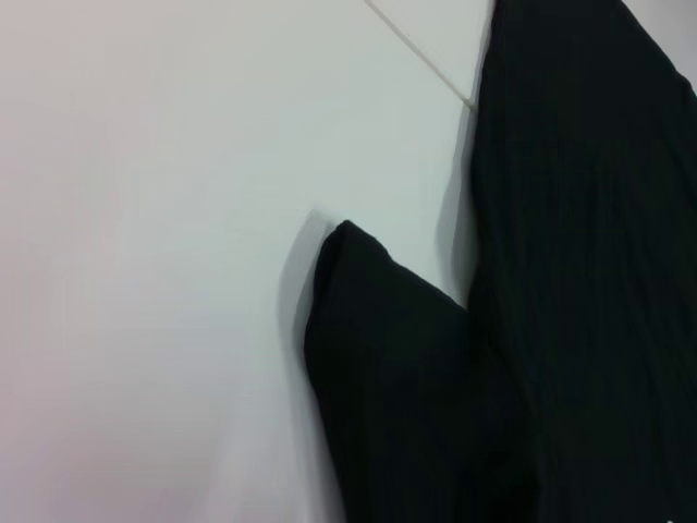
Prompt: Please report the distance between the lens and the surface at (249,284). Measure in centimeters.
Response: 20.9

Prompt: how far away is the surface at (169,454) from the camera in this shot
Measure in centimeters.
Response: 17.3

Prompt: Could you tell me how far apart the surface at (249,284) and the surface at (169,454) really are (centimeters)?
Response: 5.8

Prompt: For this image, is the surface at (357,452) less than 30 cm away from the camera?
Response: Yes.

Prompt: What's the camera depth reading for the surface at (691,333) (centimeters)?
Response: 41.5

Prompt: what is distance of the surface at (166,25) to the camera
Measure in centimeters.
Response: 22.5

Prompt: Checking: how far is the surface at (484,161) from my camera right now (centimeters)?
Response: 32.9

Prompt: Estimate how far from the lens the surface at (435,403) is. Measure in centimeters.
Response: 24.3

